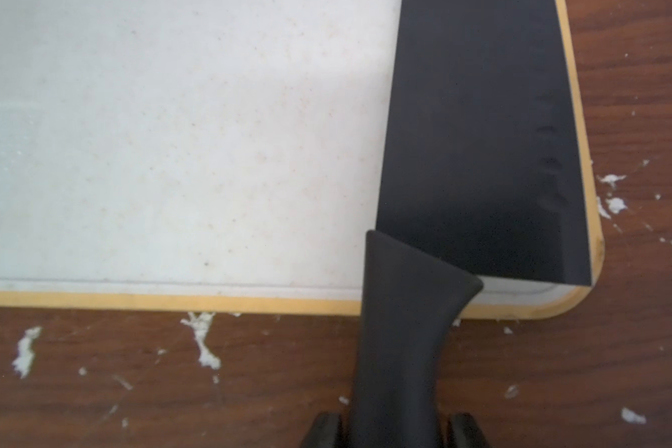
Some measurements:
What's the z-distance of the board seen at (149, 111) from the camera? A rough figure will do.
0.13 m.
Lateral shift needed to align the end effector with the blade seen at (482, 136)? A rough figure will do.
0.04 m to the right.
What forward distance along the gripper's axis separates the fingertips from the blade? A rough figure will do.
0.06 m.
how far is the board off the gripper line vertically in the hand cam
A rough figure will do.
0.07 m up.
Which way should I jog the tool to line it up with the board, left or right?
Left.
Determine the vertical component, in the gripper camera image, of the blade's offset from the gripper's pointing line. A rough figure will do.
0.06 m up.
